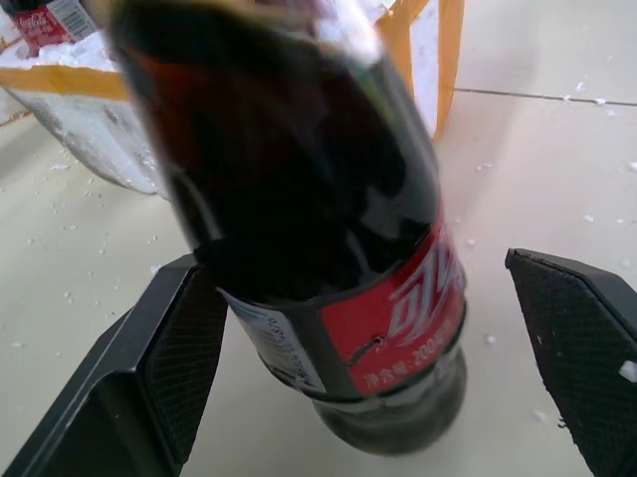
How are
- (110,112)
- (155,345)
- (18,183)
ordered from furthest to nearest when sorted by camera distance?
(18,183) > (110,112) > (155,345)

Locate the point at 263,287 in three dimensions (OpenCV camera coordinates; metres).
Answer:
(-0.009, 0.009, 0.072)

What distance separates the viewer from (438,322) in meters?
0.086

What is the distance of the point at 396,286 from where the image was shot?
7.3cm

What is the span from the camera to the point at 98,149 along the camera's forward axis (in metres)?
0.258

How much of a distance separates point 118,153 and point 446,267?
9.15 inches

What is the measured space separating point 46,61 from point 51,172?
157mm

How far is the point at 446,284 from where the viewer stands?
0.087m

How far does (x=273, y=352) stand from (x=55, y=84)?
0.230 m

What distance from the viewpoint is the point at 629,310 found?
0.211 ft

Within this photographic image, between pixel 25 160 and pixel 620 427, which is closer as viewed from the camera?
pixel 620 427

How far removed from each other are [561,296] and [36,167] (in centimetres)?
42.2

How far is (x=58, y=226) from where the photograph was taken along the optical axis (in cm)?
28.3

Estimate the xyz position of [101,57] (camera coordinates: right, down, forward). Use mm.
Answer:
(-112, -96, 204)

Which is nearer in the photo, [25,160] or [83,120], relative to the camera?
[83,120]

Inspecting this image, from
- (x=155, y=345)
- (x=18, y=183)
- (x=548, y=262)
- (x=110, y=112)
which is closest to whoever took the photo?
(x=155, y=345)

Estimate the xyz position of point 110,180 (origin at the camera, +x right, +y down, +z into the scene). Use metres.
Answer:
(-0.154, -0.044, 0.296)

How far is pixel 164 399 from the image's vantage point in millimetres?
63

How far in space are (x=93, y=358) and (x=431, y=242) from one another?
6.3 cm

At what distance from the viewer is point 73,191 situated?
1.021 ft

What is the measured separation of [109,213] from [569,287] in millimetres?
284

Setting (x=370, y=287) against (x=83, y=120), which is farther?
(x=83, y=120)

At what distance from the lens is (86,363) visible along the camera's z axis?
5.9 centimetres
